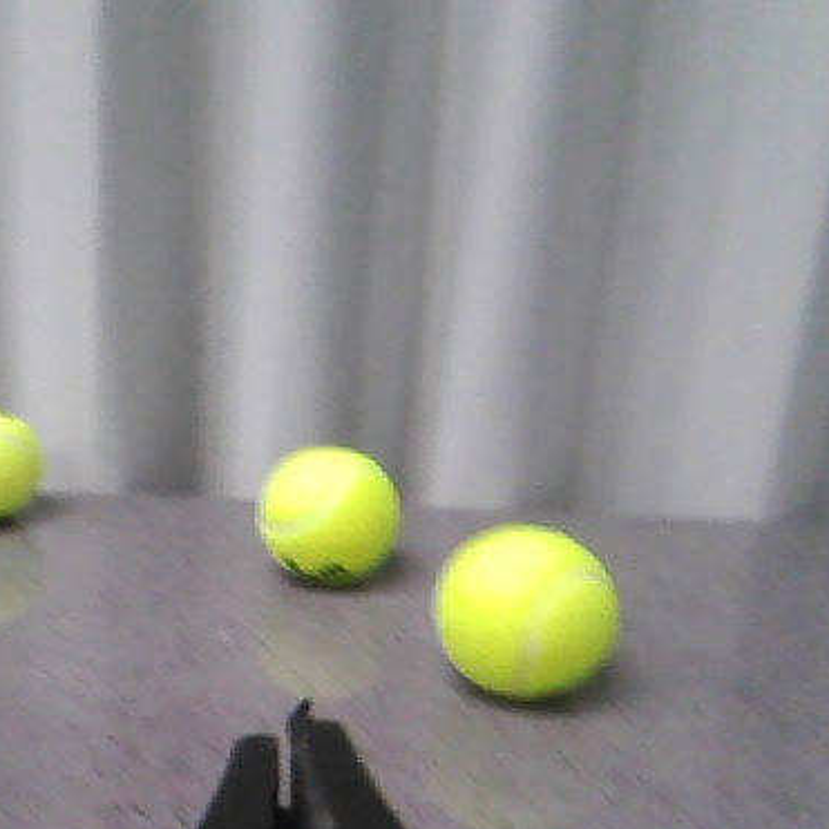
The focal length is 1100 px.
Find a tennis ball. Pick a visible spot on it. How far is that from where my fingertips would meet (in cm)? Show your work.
Where the fingertips would meet: at (300, 812), depth ≈ 11.7 cm
Tennis ball: at (526, 602), depth ≈ 40.5 cm
Ahead = object depth - fingertip depth = 40.5 - 11.7 = 28.8 cm
Right of the fingertips ≈ 9.1 cm
Down from the fingertips ≈ 0.2 cm
Total distance = √(ahead² + right² + down²) = √(28.8² + 9.1² + 0.2²) = 30.2 cm
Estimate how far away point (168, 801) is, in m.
0.36
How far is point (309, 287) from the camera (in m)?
0.65
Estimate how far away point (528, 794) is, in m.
0.37
